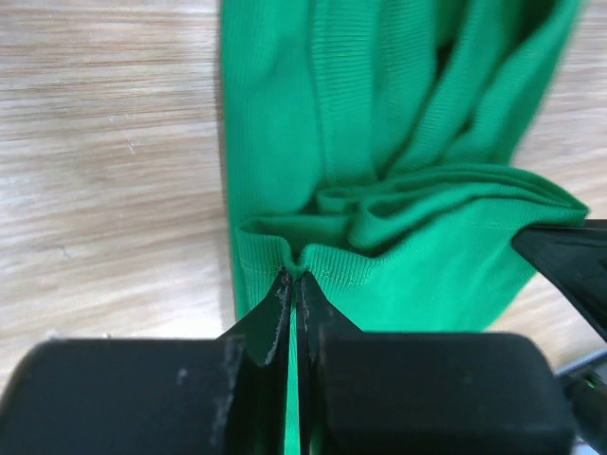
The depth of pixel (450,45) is 16.0 cm.
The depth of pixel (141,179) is 13.9 cm.
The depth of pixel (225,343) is 3.3 cm.
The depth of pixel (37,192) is 12.6 cm.
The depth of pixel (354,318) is 18.0 cm.
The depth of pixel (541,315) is 32.0 cm.
